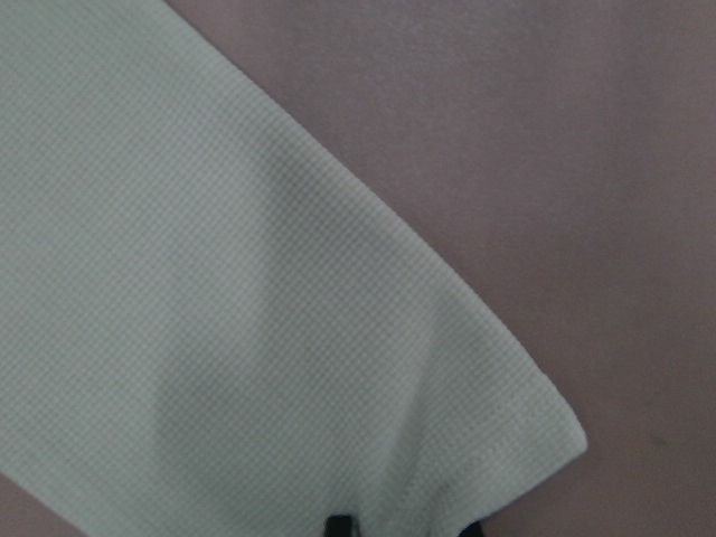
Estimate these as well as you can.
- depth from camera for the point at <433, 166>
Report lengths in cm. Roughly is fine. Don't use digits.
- Fifteen centimetres.
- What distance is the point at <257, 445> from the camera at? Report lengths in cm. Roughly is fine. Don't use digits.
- Fifteen centimetres.
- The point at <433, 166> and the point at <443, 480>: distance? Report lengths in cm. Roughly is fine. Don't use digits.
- Nine centimetres.
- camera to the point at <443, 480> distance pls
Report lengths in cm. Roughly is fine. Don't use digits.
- Fifteen centimetres.
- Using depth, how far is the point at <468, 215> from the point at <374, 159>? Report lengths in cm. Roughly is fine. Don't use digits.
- Three centimetres.
